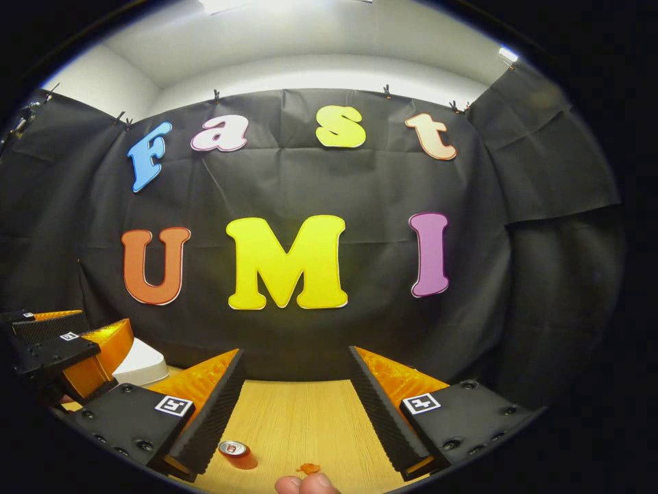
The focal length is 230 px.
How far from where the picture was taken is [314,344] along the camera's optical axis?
24.43 inches

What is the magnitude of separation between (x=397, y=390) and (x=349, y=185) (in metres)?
0.68

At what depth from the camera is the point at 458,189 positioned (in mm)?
727

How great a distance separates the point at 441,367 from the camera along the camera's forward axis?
67.4 cm

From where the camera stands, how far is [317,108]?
28.70 inches

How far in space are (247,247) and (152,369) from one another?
462 millimetres

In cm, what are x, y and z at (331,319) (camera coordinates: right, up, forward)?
(1.2, -24.3, 62.1)

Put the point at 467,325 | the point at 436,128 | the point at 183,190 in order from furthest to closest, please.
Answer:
1. the point at 436,128
2. the point at 467,325
3. the point at 183,190

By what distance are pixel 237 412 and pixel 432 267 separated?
788 millimetres

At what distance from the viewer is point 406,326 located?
0.66 metres

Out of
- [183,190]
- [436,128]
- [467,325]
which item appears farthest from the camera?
[436,128]

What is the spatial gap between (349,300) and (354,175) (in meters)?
0.45

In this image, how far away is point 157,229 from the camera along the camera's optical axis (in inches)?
22.74

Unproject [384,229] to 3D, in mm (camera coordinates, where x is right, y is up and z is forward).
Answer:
(173, 62, 666)

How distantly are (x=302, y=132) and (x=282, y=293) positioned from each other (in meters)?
0.64

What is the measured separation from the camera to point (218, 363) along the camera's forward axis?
4.22 inches

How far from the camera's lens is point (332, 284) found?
0.63m

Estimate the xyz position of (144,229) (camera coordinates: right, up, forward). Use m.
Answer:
(-0.641, 0.078, 0.570)

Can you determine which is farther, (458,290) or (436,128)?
(436,128)

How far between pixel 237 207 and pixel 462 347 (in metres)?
1.01

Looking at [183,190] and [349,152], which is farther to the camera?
[349,152]

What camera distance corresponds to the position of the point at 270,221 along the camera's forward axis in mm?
635

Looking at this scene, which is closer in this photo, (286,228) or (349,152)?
(286,228)
